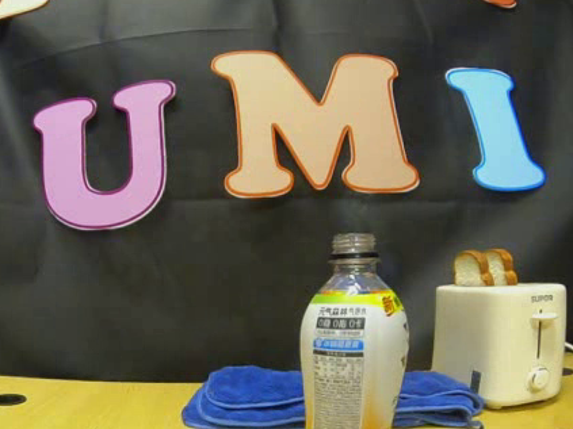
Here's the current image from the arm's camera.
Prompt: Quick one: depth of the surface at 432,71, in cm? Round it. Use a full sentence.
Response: By my estimate, the surface at 432,71 is 89 cm from the camera.

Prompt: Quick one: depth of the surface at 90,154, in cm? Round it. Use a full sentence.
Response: By my estimate, the surface at 90,154 is 74 cm from the camera.

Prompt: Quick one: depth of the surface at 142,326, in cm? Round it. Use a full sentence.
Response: By my estimate, the surface at 142,326 is 68 cm from the camera.

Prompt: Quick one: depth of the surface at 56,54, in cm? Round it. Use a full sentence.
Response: By my estimate, the surface at 56,54 is 78 cm from the camera.

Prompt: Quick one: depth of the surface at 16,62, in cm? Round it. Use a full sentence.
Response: By my estimate, the surface at 16,62 is 76 cm from the camera.

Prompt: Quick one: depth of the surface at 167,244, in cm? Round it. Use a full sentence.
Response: By my estimate, the surface at 167,244 is 72 cm from the camera.

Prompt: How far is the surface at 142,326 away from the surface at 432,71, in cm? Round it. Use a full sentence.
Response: The vector from the surface at 142,326 to the surface at 432,71 has a length of 85 cm.

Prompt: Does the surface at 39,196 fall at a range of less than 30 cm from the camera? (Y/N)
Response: N.

